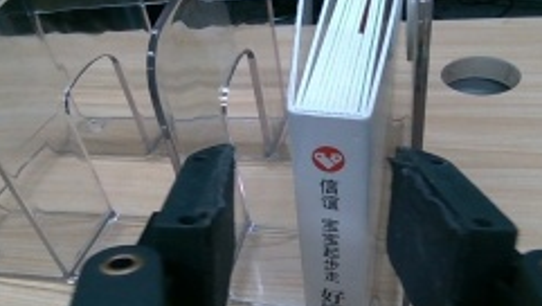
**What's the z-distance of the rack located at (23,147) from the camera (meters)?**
0.207 m

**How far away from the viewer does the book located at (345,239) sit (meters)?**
0.095 m

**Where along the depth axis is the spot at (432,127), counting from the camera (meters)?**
0.292 m

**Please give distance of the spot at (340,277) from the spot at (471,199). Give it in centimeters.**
3.7 cm

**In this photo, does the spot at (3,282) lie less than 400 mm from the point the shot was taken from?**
Yes

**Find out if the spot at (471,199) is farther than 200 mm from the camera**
No

